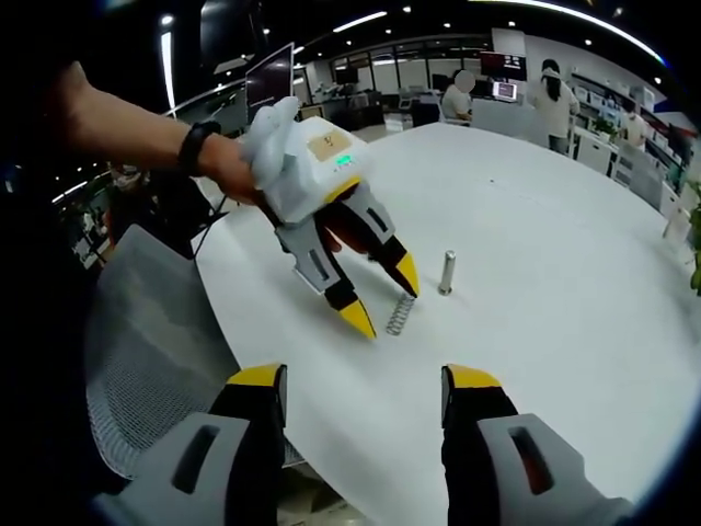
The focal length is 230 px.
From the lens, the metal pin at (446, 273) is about 9.5 inches away.
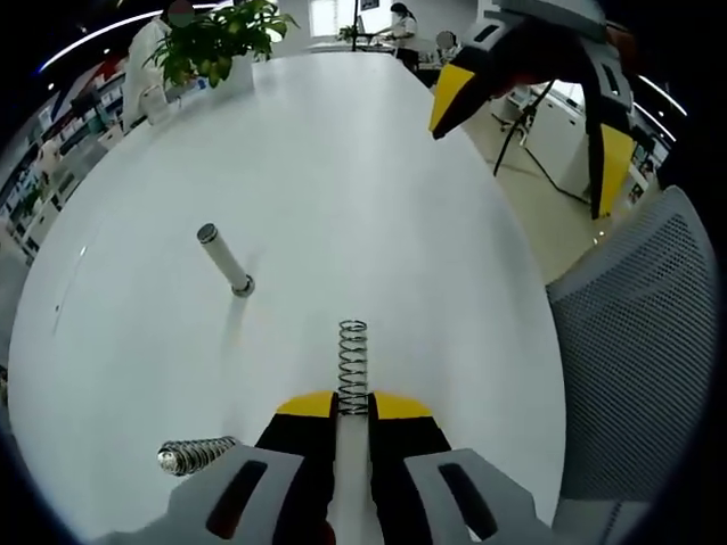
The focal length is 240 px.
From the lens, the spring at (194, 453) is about 2.3 inches away.
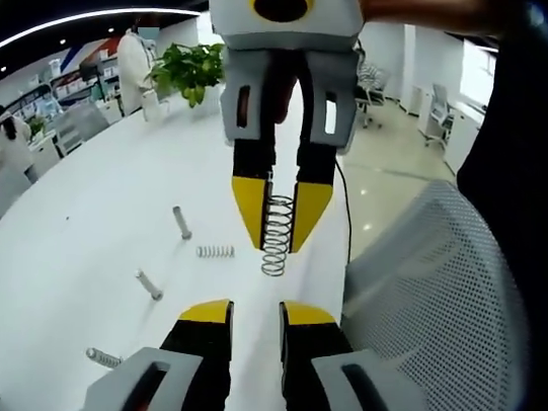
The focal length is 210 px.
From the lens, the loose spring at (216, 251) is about 11.4 inches away.
